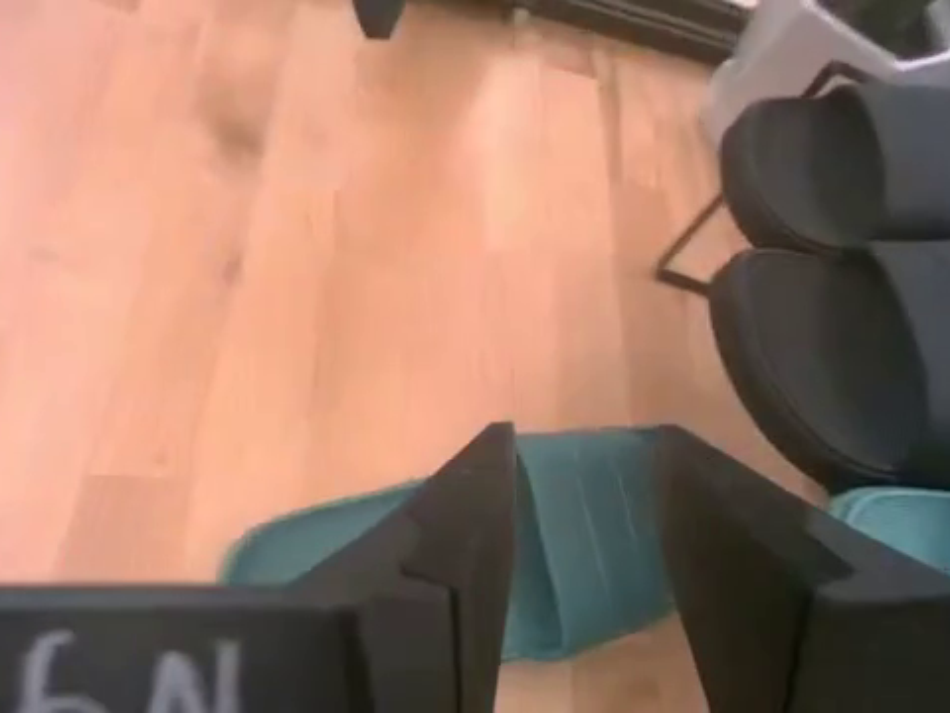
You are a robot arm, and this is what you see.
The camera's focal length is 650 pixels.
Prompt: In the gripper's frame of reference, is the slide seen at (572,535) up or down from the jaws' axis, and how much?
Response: 0.124 meters down

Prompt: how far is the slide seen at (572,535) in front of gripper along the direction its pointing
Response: 0.147 meters

